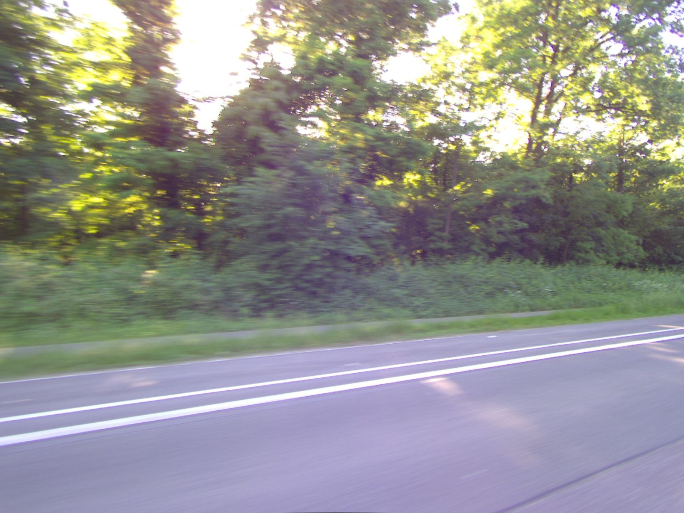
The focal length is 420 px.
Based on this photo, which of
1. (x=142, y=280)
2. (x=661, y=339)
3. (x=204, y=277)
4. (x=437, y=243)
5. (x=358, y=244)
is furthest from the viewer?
(x=437, y=243)

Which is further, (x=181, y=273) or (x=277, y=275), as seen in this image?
(x=277, y=275)

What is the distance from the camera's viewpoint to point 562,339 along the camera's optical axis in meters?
8.98

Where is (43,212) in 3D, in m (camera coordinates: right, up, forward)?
(-10.54, 1.48, 14.78)

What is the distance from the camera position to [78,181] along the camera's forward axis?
15.3m

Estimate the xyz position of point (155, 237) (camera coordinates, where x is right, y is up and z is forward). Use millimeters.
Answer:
(-6592, 648, 14854)

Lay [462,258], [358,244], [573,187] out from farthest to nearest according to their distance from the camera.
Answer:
[573,187]
[462,258]
[358,244]

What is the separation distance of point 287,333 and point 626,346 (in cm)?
661

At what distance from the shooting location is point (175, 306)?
11.9 metres

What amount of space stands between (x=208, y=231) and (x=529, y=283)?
14.0 metres

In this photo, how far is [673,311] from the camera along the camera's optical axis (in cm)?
1520

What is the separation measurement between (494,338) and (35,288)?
1097 cm

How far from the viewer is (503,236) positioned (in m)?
25.6

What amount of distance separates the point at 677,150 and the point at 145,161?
148 feet

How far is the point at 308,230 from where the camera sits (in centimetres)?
1348

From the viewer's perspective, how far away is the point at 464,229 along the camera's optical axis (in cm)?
2335

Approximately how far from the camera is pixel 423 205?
964 inches

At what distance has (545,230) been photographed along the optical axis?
31.1m

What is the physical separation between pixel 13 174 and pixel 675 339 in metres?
18.5

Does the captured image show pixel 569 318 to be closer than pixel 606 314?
Yes

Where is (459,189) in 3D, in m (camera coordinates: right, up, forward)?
(6.41, 3.49, 22.96)

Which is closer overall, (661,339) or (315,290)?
(661,339)

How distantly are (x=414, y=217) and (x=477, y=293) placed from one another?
793cm
